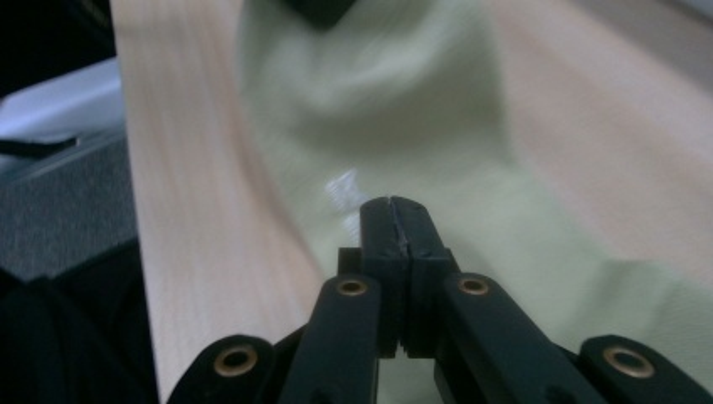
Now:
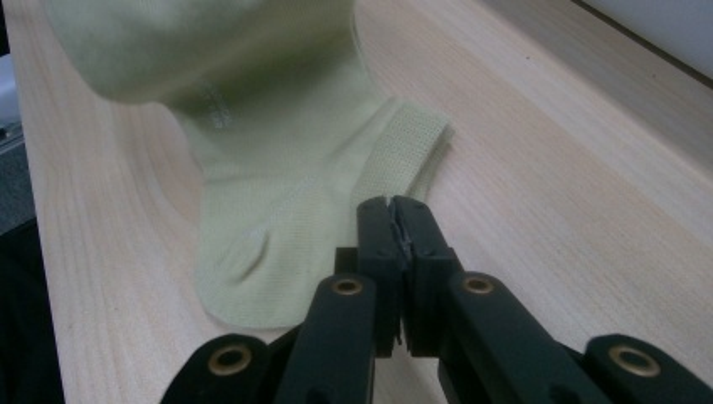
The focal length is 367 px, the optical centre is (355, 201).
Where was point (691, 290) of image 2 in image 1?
out of view
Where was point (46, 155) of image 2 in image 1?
[161, 243]
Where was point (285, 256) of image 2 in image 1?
out of view
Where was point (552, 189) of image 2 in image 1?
out of view
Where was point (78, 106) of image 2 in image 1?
[197, 182]
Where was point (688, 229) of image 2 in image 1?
out of view
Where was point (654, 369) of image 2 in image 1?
on the gripper
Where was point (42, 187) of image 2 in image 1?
[157, 286]
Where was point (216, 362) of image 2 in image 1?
on the gripper
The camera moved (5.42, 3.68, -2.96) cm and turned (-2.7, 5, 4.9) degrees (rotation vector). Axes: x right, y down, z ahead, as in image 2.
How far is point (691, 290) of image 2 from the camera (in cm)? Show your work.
In image 1: out of view, so can't triangulate
Depth by eye ≈ 10.7 cm
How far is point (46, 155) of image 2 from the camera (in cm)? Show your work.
In image 1: (161, 243)
Lens distortion: small
Corrected for the turn = (161, 243) rotated by (2.7, -5, -4.9) degrees = (123, 246)
Disparity in y = 246 - 155 = 91 px
Pixels from centre = 246 - 201 = 45 px
Depth = (focal length * move down - pixels from centre * move ahead) / disparity = (367 * 3.68 - 45 * (-2.96)) / 91 = (1350.56 - (-133.2)) / 91 = 1483.76 / 91 = 16.3 cm
